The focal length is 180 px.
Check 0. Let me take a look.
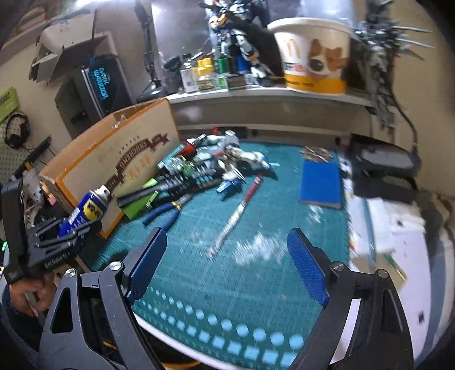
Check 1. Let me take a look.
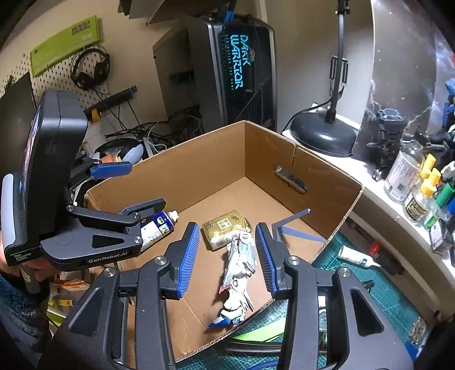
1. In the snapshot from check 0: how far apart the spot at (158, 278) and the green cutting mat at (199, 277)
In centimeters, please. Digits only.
6.1
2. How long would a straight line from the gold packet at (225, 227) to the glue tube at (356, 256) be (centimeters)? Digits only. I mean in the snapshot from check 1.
26.1
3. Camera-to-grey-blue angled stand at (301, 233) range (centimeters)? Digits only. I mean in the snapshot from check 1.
31.6
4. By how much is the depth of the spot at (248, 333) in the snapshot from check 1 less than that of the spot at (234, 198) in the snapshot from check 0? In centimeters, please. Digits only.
13.1
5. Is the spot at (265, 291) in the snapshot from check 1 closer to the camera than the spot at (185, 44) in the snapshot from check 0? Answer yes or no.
Yes
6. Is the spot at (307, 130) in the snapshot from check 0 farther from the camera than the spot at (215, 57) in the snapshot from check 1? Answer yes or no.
Yes
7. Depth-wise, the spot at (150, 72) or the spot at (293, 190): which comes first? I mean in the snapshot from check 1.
spot at (293, 190)
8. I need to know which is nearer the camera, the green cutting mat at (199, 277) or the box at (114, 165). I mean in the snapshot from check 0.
green cutting mat
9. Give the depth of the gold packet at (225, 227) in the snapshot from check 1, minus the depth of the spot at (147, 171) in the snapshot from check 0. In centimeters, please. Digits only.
-6.9
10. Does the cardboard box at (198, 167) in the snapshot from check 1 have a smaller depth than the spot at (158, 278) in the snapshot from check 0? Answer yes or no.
No
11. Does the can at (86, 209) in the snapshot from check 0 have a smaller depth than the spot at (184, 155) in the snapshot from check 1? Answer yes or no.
Yes
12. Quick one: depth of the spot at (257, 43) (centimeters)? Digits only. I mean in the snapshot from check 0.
30.4
